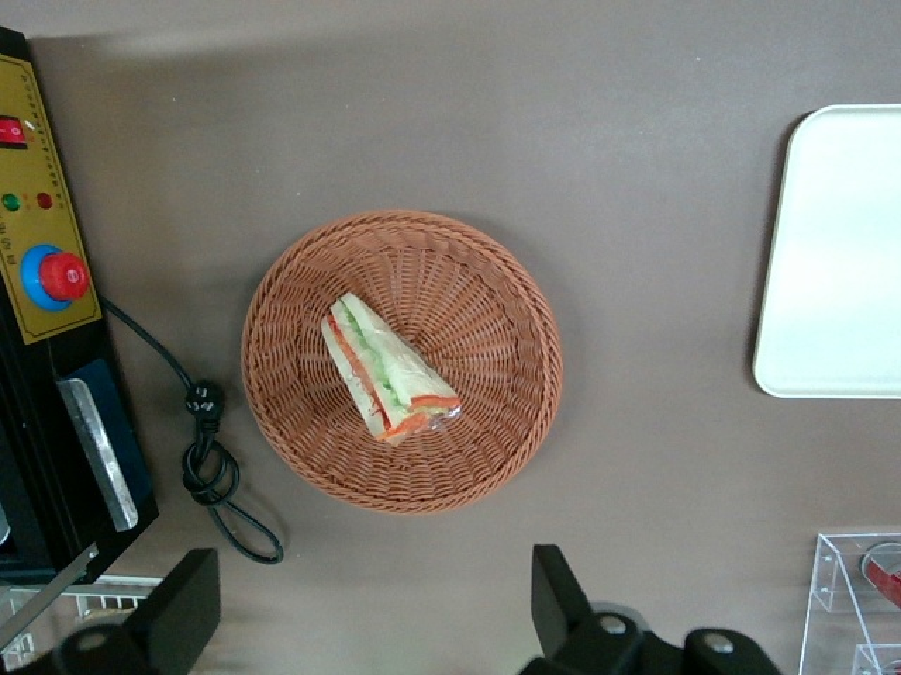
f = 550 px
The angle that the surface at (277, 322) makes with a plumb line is 30 degrees.
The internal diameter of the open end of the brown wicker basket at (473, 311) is 273 millimeters.
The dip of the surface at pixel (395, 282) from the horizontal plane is 5 degrees.
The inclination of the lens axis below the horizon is 74 degrees.
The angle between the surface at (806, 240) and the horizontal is 0 degrees.
